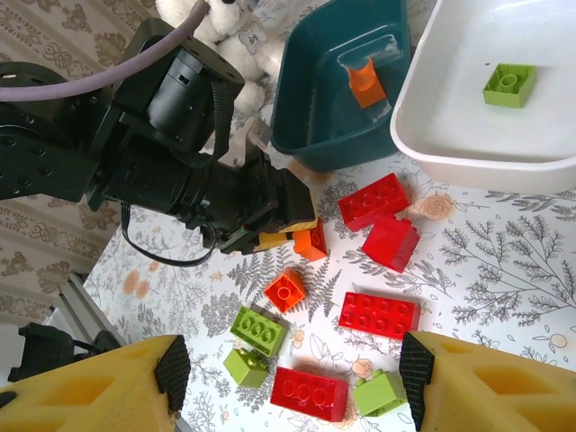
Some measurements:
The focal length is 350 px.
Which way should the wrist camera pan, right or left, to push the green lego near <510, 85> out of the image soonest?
left
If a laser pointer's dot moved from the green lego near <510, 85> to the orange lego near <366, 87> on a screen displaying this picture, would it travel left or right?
left
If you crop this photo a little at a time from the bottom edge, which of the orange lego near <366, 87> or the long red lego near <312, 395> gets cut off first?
the long red lego
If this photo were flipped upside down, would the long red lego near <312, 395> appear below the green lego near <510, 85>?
no
